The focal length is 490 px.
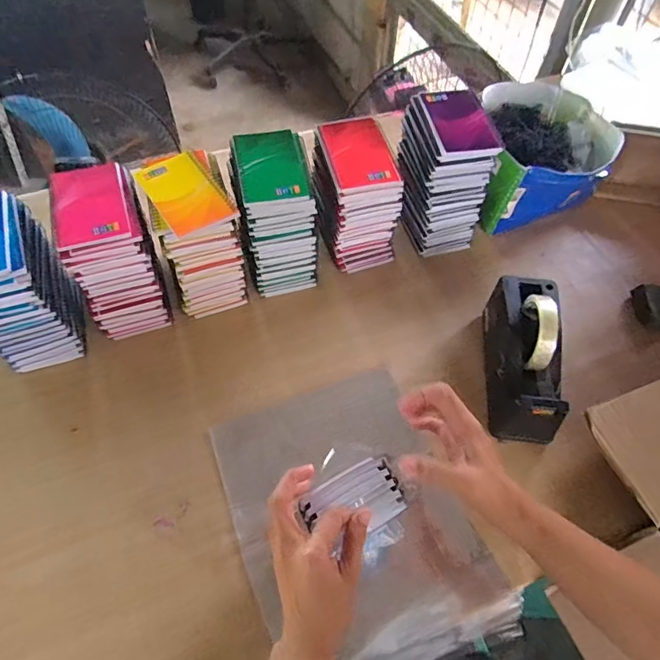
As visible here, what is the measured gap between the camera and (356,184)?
2.089ft

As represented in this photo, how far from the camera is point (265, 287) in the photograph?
0.75m

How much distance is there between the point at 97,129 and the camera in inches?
83.71

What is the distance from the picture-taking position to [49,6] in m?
1.80

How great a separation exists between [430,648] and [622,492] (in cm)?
28.5

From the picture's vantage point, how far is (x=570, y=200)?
0.81 meters

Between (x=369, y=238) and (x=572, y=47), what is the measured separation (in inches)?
32.98

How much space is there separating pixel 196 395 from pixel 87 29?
191.3 centimetres

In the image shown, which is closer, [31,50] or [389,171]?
[389,171]

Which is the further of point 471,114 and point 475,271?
point 475,271

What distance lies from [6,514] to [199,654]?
282mm

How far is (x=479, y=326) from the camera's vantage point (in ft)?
2.35

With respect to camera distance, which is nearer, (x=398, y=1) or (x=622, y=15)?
(x=622, y=15)

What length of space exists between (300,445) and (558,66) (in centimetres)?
123.5

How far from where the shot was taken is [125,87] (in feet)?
6.88

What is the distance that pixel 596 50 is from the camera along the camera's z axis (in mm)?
1086

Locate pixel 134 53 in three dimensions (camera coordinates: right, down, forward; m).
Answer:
(-0.816, -1.156, 2.040)

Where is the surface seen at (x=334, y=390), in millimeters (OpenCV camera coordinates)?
(6, 84, 677)

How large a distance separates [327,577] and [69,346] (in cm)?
48.1

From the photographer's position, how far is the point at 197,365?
68.2 centimetres

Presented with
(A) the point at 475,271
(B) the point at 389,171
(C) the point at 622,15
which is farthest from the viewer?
(C) the point at 622,15

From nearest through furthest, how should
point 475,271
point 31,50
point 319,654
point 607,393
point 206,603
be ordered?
point 319,654, point 206,603, point 607,393, point 475,271, point 31,50

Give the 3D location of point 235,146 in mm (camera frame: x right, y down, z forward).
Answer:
(-127, -245, 653)
